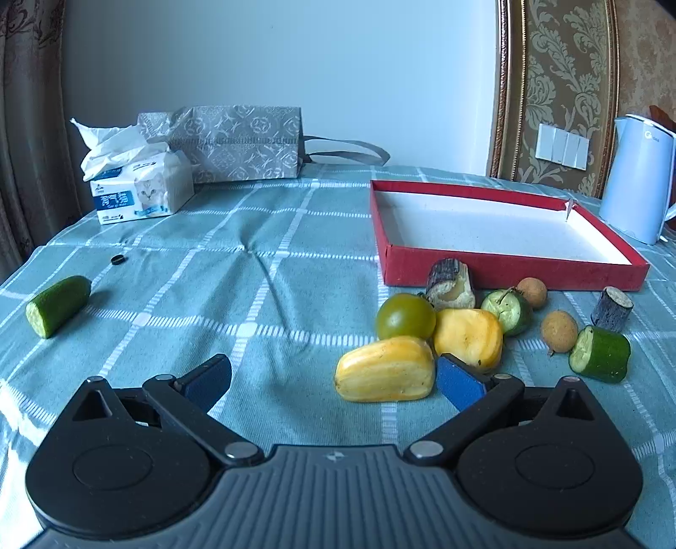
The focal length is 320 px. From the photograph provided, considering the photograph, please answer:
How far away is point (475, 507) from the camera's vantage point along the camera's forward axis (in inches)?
1.61

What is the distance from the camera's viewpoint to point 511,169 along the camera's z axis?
0.631m

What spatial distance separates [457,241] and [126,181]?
1.336ft

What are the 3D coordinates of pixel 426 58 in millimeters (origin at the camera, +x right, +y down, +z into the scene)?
(213, -520, 581)

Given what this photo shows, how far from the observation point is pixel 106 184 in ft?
1.082

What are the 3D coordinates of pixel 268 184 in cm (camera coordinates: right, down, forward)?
(-10.1, -14.8, 46.1)

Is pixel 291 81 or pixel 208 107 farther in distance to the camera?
pixel 291 81

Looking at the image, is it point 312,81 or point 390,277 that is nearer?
point 390,277

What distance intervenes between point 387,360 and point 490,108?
2.278 ft

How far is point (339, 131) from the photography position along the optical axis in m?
0.701

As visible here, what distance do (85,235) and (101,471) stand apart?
42.1cm

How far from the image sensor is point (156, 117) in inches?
16.37

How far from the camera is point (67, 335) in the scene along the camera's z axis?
0.590ft

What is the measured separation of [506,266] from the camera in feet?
0.728

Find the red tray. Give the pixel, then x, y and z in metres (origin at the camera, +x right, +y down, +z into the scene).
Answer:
(507, 270), at (0.136, -0.009, 0.224)

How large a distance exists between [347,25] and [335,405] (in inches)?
30.31

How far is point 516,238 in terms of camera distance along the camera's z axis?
0.321 metres

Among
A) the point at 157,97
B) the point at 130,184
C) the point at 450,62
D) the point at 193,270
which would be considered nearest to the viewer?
the point at 193,270
